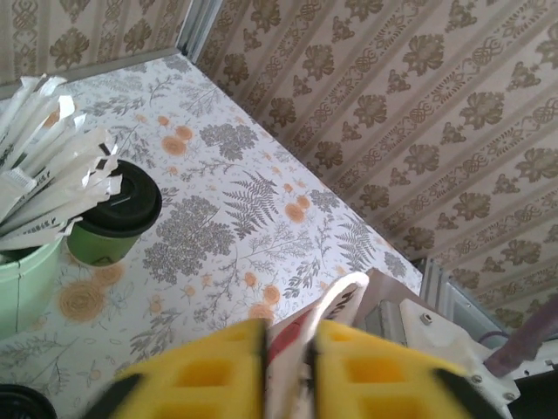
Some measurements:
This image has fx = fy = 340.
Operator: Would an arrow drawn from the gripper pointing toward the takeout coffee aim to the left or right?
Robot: Left
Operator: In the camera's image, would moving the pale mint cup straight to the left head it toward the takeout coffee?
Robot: No
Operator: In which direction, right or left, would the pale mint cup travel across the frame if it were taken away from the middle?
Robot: Left
